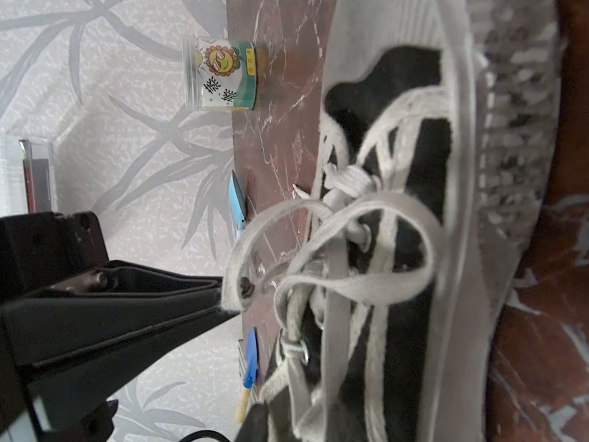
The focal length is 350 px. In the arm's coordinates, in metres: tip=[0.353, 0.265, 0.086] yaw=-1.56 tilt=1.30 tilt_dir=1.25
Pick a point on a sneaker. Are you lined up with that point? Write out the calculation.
Sneaker: pixel (441, 63)
Spot straight below the gripper: (379, 399)
Error right in the image ≈ 0.006 m
Error up in the image ≈ 0.088 m
Image right, in the arm's axes = (cos(yaw), sin(yaw)) = (cos(-1.56), sin(-1.56)) = (0.011, -1.000)
Image up, in the arm's axes = (-sin(yaw), cos(yaw)) = (1.000, 0.011)
Move = error right × image right + error up × image up = 0.006 × (0.011, -1.000) + 0.088 × (1.000, 0.011) = (0.088, -0.005) m
Goal = tip + move = (0.353, 0.265) + (0.088, -0.005) = (0.441, 0.260) m
Distance to move = √(0.088² + (-0.005)²) = 0.088 m
Lined up (within 0.02 m)? 0.088 ≥ 0.02, so no
